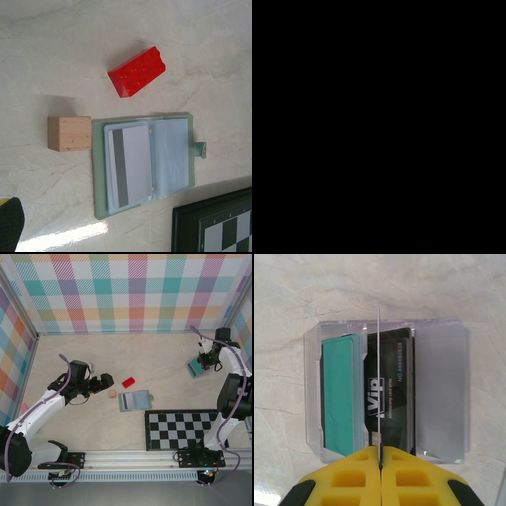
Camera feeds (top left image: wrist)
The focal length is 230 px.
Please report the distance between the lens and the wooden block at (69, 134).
Approx. 20 cm
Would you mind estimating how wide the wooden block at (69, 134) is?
Approx. 4 cm
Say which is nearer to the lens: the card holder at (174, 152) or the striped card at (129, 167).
The striped card
